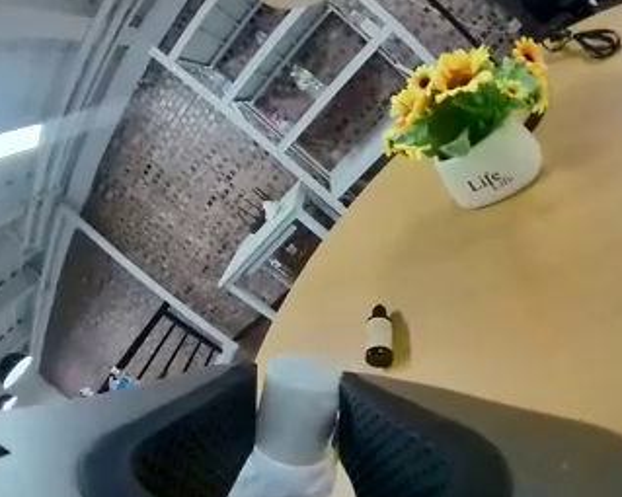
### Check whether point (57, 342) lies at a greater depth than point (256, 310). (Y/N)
Y

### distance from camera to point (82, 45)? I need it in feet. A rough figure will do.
5 feet

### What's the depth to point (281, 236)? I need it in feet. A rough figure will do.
6 feet

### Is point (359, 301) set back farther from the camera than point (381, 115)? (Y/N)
N

